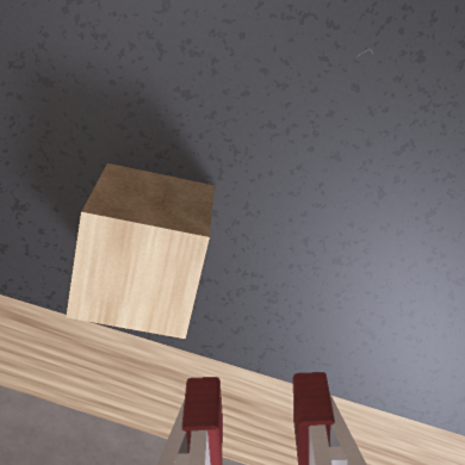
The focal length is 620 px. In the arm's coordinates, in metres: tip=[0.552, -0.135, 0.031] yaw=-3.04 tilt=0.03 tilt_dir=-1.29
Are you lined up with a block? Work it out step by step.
Block: pixel (141, 250)
Going straight down, the gripper lands at: (250, 178)
Gap right in the image ≈ -0.038 m
Gap up in the image ≈ -0.006 m
Image right, in the arm's axes = (cos(yaw), sin(yaw)) = (cos(-3.04), sin(-3.04)) = (-0.995, -0.101)
Image up, in the arm's axes = (-sin(yaw), cos(yaw)) = (0.101, -0.995)
Move = gap right * image right + gap up * image up = -0.038 * (-0.995, -0.101) + (-0.006) * (0.101, -0.995) = (0.037, 0.010) m
New position = tip + move = (0.552, -0.135) + (0.037, 0.010) = (0.589, -0.125) m
Distance to move = sqrt(0.037^2 + 0.010^2) = 0.038 m
Lined up (within 0.02 m)? 0.038 >= 0.02, so no
